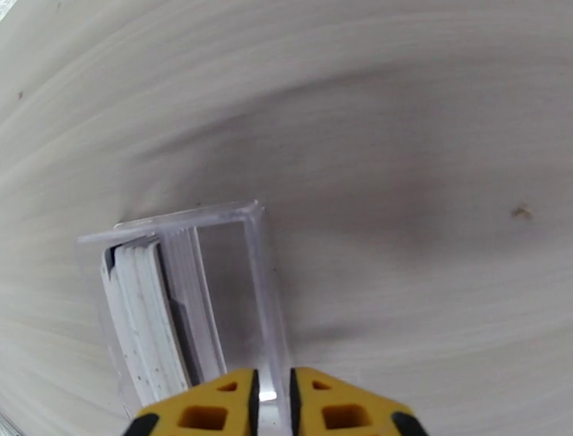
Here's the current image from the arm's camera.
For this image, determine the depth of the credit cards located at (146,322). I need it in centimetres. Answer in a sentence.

The credit cards located at (146,322) is at a depth of 8.4 cm.

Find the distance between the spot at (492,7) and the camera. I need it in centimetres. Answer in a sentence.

The camera is separated from the spot at (492,7) by 9.7 cm.

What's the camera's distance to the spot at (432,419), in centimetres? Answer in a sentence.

The spot at (432,419) is at a depth of 12.5 cm.

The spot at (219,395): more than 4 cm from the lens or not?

Yes

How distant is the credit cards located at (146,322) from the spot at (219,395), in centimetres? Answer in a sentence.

The real-world distance between the spot at (219,395) and the credit cards located at (146,322) is approximately 3.0 cm.

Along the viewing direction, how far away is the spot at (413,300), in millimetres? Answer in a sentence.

From where the picture was taken, the spot at (413,300) is about 124 mm away.

